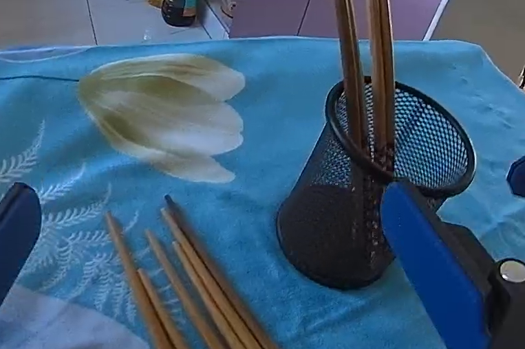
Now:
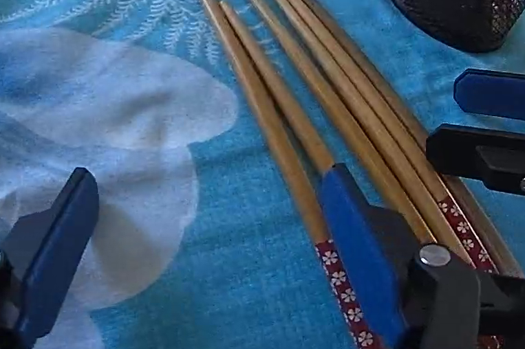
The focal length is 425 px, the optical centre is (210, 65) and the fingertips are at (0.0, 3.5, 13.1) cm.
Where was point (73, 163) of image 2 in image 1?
out of view
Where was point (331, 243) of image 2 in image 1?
out of view
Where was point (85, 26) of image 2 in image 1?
[33, 283]
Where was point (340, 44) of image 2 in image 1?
[231, 303]
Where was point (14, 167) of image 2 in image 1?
out of view
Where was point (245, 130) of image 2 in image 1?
out of view
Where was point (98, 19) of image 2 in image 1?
[43, 278]
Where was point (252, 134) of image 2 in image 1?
out of view
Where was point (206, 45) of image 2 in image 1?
[126, 305]
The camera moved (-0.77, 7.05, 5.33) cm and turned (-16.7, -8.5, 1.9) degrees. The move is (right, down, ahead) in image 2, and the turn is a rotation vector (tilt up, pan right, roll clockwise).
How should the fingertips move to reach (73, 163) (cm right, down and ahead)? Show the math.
In image 1: out of view, so can't triangulate
Depth by eye ≈ 12.8 cm
Right of the camera ≈ -4.4 cm
Down from the camera ≈ 3.1 cm
From the fingertips = (right, down, depth) - fingertips = (-4.4, 3.1, 12.8) - (0.0, 3.5, 13.1) = (-4.4, -0.4, -0.3) cm
Would closing now pinch that exact spot? maybe
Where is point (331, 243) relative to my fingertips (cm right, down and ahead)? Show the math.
In image 1: out of view, so can't triangulate
Depth by eye ≈ 11.6 cm
Right of the camera ≈ 3.6 cm
Down from the camera ≈ 5.4 cm
From the fingertips = (right, down, depth) - fingertips = (3.6, 5.4, 11.6) - (0.0, 3.5, 13.1) = (3.6, 1.9, -1.5) cm
Would closing now pinch that exact spot? maybe
